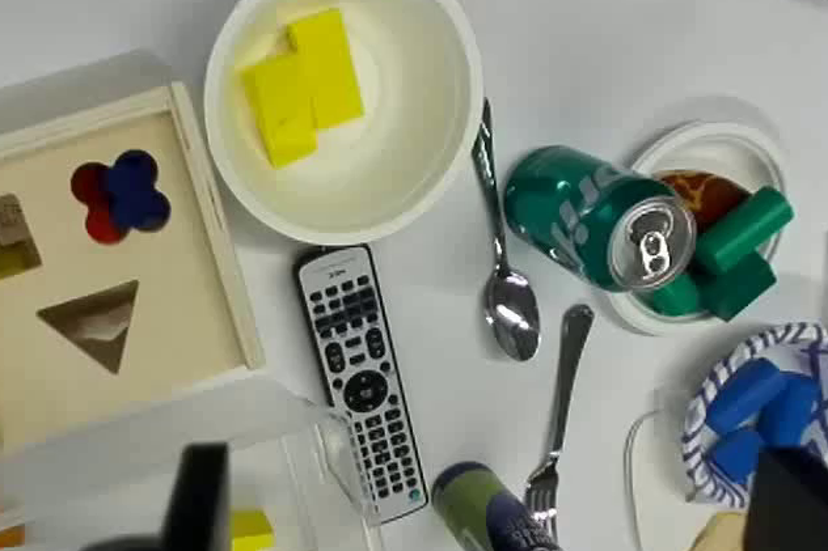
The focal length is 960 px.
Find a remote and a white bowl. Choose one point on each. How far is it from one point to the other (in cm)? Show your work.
Remote: at (334, 268), depth ≈ 58.2 cm
White bowl: at (341, 196), depth ≈ 56.4 cm
Difference across the image ≈ 4.1 cm
Depth difference = 58.2 - 56.4 = 1.8 cm
Total distance = √(difference across the image² + depth difference²) = √(4.1² + 1.8²) = 4.5 cm
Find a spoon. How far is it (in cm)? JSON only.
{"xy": [510, 299], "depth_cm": 63.2}
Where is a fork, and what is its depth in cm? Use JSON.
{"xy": [579, 318], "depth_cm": 66.3}
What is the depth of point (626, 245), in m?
0.510
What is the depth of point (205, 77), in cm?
53.6
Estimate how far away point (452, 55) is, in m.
0.529
